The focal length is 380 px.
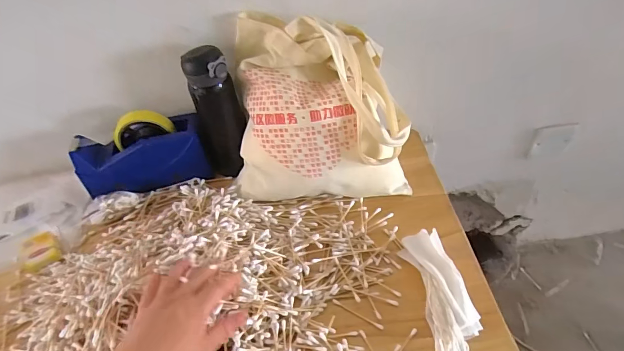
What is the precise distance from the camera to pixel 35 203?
642 mm

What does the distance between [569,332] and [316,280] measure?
788 mm

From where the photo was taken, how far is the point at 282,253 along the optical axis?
0.527 meters

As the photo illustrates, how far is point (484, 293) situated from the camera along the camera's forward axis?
0.482 m

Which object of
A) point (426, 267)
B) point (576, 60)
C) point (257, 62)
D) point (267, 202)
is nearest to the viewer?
point (426, 267)

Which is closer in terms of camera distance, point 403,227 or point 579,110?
point 403,227

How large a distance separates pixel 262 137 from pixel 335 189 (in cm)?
13.2

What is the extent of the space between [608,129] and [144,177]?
1.083 meters

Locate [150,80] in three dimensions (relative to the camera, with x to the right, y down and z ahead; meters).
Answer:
(-0.255, -0.149, 0.617)

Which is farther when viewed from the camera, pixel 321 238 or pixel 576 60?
pixel 576 60

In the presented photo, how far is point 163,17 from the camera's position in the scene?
1.847 ft

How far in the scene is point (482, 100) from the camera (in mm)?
845

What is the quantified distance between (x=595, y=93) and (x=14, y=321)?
1.259 metres

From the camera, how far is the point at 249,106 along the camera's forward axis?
1.864 feet

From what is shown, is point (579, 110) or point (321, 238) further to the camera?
point (579, 110)

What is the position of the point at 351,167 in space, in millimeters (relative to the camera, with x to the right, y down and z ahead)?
(59, -12, 554)

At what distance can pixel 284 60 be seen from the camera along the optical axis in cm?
54.1

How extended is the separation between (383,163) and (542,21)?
0.795 metres

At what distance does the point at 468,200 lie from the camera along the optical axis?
88.3cm

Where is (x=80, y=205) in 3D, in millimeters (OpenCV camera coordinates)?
(-380, 50, 637)

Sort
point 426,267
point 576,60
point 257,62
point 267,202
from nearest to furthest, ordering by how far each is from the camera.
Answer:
point 426,267, point 257,62, point 267,202, point 576,60

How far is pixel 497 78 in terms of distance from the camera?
0.831 metres

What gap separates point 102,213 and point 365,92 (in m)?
0.432
